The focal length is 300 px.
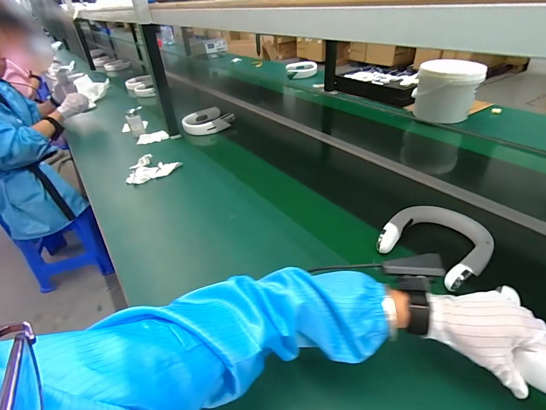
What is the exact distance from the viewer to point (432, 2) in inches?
12.36

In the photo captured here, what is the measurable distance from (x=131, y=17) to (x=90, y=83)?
846 millimetres

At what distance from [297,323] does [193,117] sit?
120.0 centimetres

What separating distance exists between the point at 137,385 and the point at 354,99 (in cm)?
160.2

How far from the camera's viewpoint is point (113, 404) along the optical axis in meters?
0.20

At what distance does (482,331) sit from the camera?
328 mm

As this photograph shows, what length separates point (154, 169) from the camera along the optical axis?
38.54 inches

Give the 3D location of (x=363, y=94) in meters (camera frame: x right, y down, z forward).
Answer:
(0.479, -0.582, 1.575)

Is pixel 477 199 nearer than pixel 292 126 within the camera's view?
Yes

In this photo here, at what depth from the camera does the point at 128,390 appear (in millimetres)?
210

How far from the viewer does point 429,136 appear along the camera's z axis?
4.221 feet

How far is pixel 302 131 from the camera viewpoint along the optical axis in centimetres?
125.2

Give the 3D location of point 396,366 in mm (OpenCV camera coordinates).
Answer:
(178, 233, 429)

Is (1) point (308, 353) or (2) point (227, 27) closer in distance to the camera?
(1) point (308, 353)

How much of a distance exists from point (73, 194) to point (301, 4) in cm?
138.1

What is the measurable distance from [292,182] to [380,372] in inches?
25.51

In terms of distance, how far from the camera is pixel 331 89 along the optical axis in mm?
1674

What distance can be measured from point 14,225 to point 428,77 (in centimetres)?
190.5

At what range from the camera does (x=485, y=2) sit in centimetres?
27.9

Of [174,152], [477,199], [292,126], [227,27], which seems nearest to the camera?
[227,27]

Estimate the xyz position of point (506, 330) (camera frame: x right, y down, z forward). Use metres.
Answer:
(0.250, 0.134, 0.320)

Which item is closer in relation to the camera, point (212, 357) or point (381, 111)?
point (212, 357)

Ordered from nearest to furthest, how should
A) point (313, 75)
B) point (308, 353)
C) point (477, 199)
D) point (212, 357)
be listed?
point (212, 357), point (308, 353), point (477, 199), point (313, 75)
